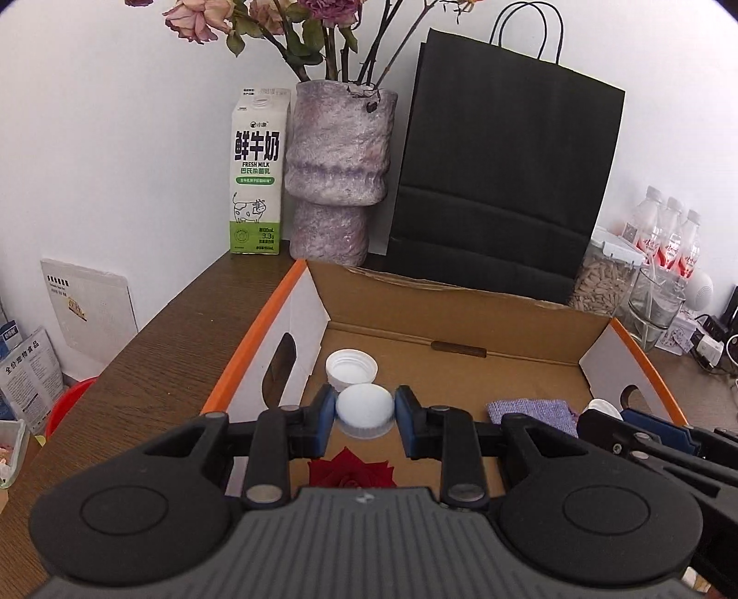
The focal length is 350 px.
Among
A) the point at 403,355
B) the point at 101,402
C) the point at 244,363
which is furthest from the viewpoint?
the point at 403,355

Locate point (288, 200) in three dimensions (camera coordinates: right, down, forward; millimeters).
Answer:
(-103, -145, 437)

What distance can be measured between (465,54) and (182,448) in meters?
0.415

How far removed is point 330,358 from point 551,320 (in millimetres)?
212

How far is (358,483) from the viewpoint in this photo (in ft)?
0.528

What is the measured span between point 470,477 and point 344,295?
0.834ft

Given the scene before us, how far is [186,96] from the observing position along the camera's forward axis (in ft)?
1.416

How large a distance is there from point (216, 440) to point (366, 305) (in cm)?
24.1

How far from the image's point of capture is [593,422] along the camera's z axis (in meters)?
0.136

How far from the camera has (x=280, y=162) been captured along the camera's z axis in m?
0.395

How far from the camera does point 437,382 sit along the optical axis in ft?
0.938

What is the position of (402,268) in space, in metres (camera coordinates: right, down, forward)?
(0.044, -0.049, 0.416)

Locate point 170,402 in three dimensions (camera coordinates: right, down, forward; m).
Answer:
(-0.149, 0.072, 0.225)

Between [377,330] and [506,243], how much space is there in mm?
195

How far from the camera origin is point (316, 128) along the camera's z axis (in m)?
0.338

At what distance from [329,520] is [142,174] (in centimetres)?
67.9

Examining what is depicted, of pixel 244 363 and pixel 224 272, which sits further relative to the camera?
pixel 224 272

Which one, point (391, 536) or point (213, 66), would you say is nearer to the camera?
point (391, 536)

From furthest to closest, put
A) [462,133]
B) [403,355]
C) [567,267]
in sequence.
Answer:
[567,267]
[462,133]
[403,355]

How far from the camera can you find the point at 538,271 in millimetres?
392

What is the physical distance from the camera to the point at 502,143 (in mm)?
333

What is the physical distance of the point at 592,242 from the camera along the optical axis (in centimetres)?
36.3

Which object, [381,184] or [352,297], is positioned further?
[381,184]
